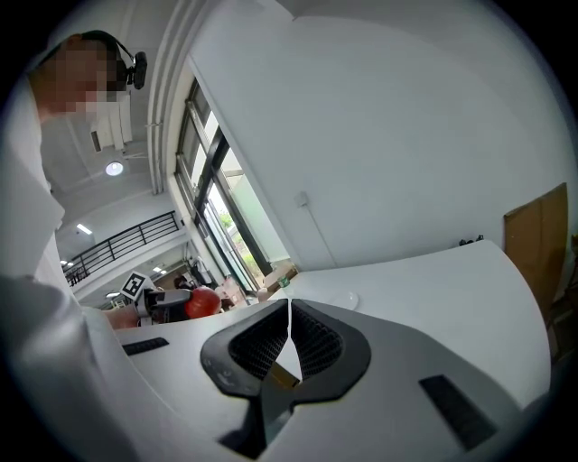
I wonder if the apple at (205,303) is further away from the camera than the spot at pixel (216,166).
No.
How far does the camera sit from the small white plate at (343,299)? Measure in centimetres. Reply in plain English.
The small white plate at (343,299) is at a depth of 49.9 centimetres.
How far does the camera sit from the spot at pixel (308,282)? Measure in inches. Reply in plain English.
The z-distance from the camera to the spot at pixel (308,282) is 32.0 inches.
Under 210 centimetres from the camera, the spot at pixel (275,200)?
Yes.
